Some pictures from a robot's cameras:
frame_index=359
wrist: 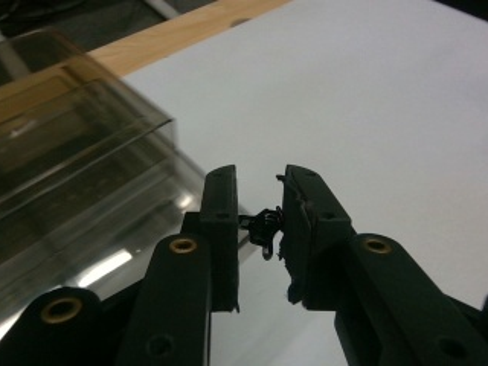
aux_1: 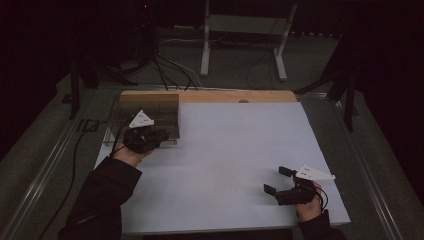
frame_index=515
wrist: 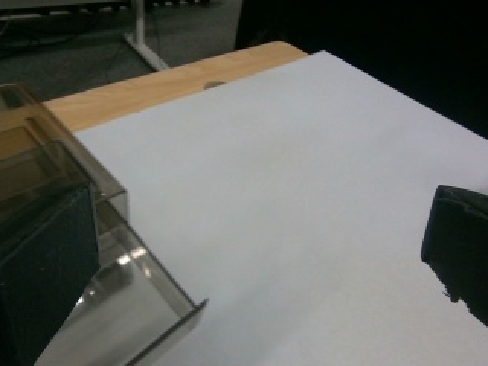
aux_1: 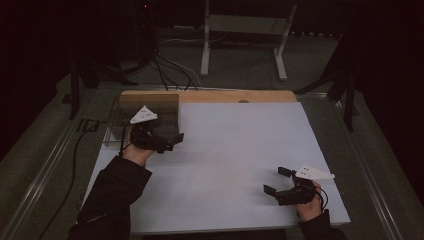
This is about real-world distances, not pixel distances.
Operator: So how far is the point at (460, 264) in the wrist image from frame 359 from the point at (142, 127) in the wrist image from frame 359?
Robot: Straight line: 244 millimeters.
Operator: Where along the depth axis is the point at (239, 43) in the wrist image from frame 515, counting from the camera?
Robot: About 1362 millimeters from the camera.
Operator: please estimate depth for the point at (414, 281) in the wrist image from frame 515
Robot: 302 millimeters or so.
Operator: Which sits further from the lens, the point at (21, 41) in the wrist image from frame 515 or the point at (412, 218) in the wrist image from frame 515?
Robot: The point at (21, 41) in the wrist image from frame 515, it's more distant.
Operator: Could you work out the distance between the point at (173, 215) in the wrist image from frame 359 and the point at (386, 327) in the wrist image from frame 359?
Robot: It's about 190 millimeters.
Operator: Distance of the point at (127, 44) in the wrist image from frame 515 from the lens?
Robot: Maybe 1677 millimeters.
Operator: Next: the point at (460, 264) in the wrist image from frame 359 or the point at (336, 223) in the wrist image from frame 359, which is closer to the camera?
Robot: The closer one is the point at (336, 223) in the wrist image from frame 359.
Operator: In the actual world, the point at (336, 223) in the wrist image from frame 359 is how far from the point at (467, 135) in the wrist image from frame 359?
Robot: Around 338 millimeters.
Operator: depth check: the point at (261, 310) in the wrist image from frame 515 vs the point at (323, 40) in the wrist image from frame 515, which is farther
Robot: The point at (323, 40) in the wrist image from frame 515 is deeper.
